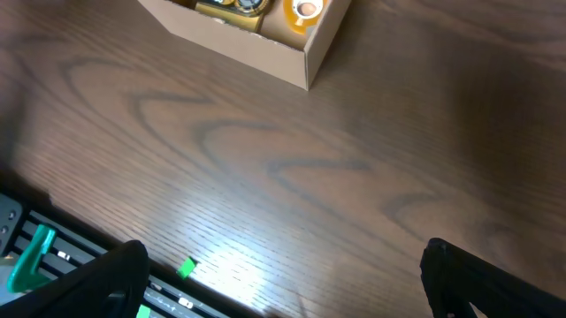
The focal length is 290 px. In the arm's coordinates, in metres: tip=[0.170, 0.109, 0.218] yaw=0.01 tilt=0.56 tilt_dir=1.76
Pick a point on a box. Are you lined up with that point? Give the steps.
Box: pixel (292, 63)
Going straight down, the gripper lands at: (303, 213)
Gap right in the picture: about -0.008 m
Gap up in the picture: about 0.143 m
Picture right, in the arm's axes = (cos(yaw), sin(yaw)) = (cos(0.01), sin(0.01)) = (1.000, 0.010)
Picture up, in the arm's axes = (-sin(yaw), cos(yaw)) = (-0.010, 1.000)
Move = gap right * picture right + gap up * picture up = -0.008 * (1.000, 0.010) + 0.143 * (-0.010, 1.000) = (-0.009, 0.143) m
Goal = tip + move = (0.170, 0.109) + (-0.009, 0.143) = (0.161, 0.252) m
Distance to move = sqrt((-0.009)^2 + 0.143^2) = 0.143 m
Lined up (within 0.02 m)? 0.143 >= 0.02, so no
